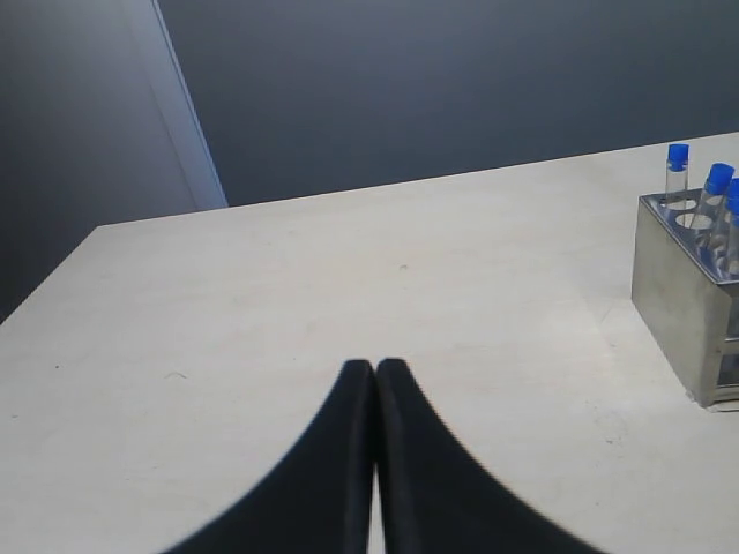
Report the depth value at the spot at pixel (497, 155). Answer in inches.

~41.0 inches

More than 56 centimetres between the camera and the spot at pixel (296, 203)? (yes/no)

yes

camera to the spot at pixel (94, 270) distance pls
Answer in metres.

~0.654 metres

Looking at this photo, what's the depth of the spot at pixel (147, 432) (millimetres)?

~411 millimetres

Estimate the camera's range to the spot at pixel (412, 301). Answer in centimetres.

~49.3 centimetres

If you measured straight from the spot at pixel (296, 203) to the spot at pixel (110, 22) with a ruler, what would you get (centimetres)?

~47.7 centimetres

